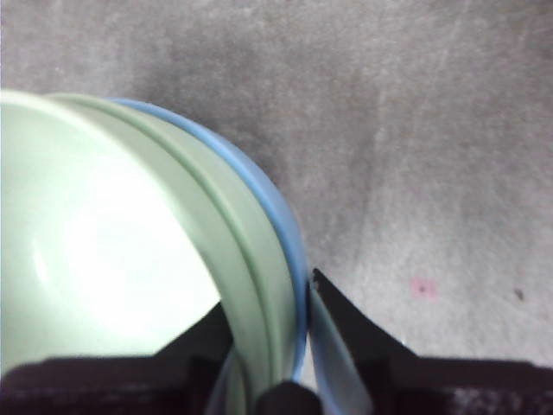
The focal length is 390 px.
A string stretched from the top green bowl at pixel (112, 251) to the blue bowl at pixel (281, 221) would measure 8 centimetres.
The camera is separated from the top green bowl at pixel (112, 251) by 16 centimetres.
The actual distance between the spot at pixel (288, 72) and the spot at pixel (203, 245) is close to 13 centimetres.
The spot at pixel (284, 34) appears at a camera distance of 19 centimetres.
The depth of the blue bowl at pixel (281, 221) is 12 centimetres.
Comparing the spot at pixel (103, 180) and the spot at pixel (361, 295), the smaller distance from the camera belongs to the spot at pixel (103, 180).
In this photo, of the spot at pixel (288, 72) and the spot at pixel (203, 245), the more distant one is the spot at pixel (288, 72).
